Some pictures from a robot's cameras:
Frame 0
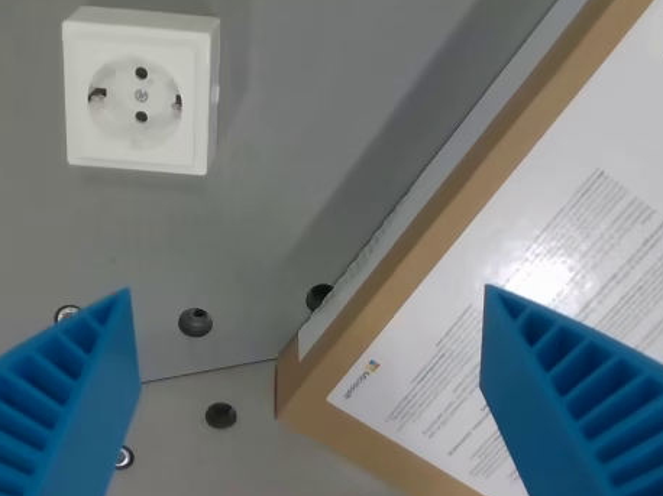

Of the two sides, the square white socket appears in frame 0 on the left.
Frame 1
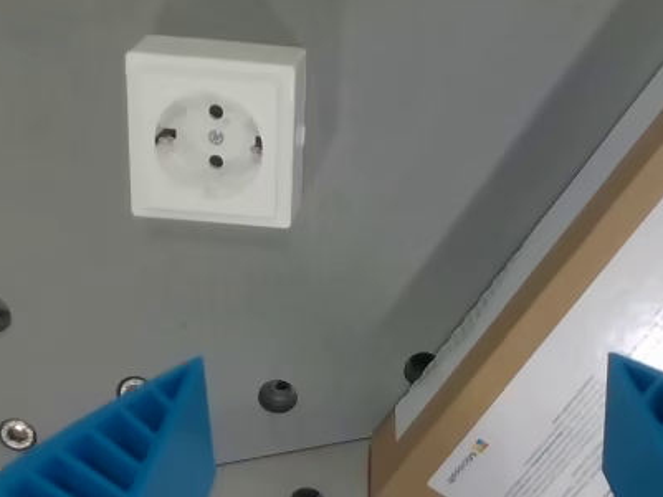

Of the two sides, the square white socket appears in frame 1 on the left.
